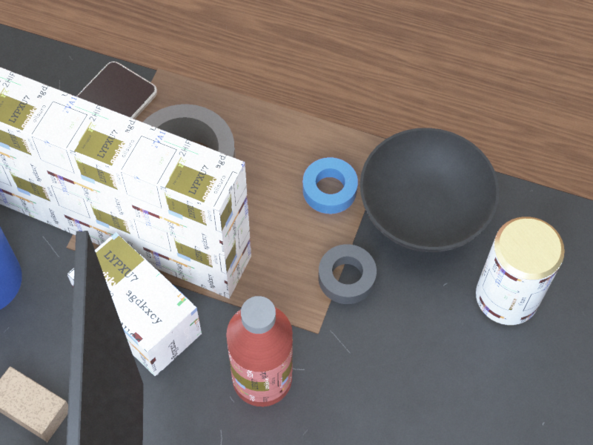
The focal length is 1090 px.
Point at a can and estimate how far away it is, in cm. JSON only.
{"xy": [519, 270], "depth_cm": 101.4}
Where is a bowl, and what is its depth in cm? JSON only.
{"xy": [429, 189], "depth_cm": 118.5}
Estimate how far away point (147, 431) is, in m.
1.066
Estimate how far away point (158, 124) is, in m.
1.169
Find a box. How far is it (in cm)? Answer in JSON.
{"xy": [31, 404], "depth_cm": 104.8}
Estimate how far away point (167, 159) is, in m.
0.975
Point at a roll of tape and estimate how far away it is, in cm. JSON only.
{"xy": [354, 259], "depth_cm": 113.4}
